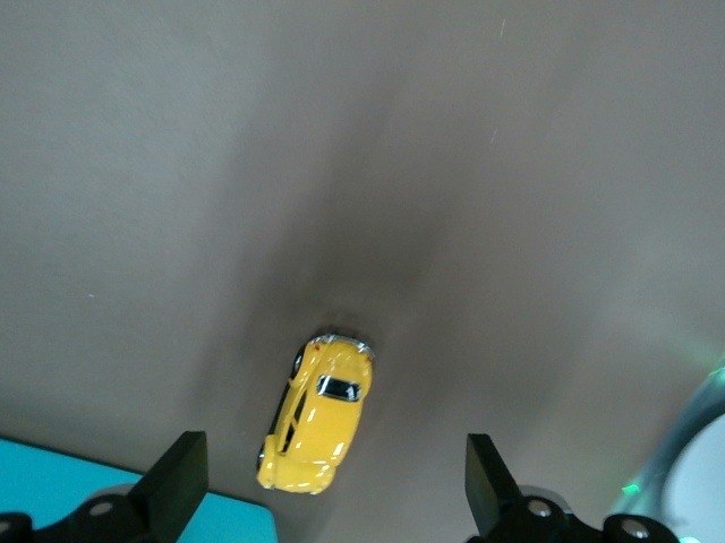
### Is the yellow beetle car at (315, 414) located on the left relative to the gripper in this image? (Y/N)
Y

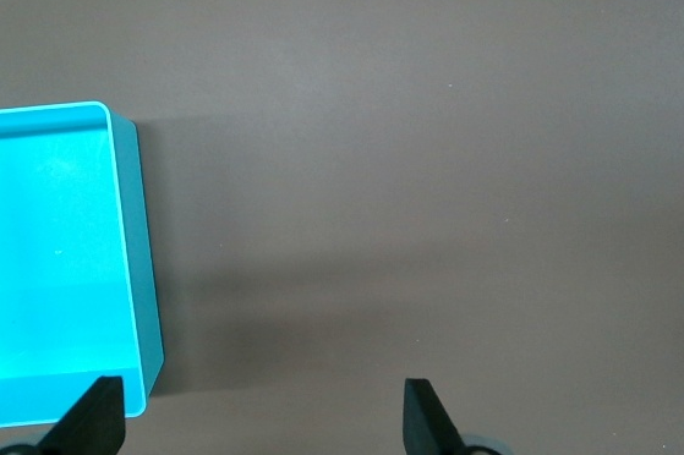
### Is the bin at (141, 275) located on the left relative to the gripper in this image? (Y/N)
Y

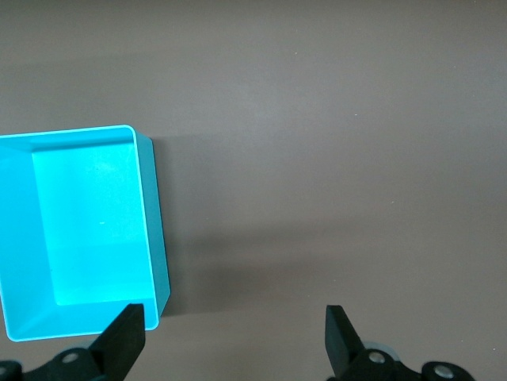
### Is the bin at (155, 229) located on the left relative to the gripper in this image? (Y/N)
Y

